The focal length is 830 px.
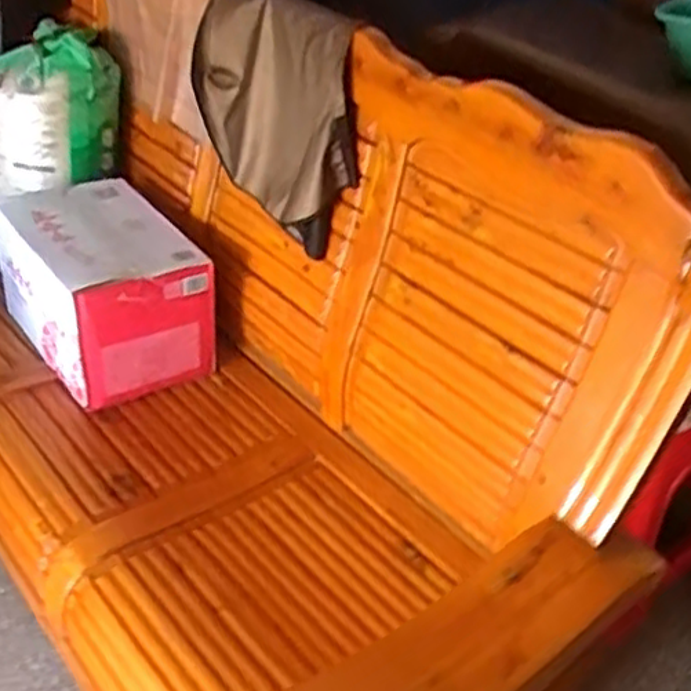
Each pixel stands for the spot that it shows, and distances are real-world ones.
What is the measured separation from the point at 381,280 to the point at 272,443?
1.149 ft

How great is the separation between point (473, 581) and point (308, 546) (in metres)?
0.408

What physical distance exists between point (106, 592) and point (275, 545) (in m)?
0.261

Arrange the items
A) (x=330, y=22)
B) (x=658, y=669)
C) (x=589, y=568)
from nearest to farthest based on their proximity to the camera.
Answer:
(x=589, y=568), (x=330, y=22), (x=658, y=669)

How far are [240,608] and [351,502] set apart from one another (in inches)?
10.46

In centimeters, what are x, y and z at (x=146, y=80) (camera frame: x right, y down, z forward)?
(-38.4, -51.1, 164.7)

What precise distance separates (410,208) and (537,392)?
0.337 meters

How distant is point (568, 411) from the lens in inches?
42.51

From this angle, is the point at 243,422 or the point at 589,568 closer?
the point at 589,568

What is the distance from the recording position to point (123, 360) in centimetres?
146.4

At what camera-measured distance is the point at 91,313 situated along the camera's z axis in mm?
1386

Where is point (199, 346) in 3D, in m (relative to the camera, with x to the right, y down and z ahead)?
(-0.271, 0.003, 1.556)

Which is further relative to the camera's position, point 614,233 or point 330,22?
point 330,22

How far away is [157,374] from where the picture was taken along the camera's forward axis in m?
1.526

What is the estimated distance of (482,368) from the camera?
48.02 inches

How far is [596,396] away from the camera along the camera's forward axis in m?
1.044

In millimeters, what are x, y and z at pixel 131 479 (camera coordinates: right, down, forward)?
(-353, 221, 1372)

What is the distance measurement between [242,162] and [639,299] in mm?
818

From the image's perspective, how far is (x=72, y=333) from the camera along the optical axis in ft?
4.611

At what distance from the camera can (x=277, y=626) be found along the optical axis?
46.35 inches

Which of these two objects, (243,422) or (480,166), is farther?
(243,422)

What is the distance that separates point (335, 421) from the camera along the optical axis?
1.458m

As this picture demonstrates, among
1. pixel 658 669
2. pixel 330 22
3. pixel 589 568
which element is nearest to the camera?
pixel 589 568
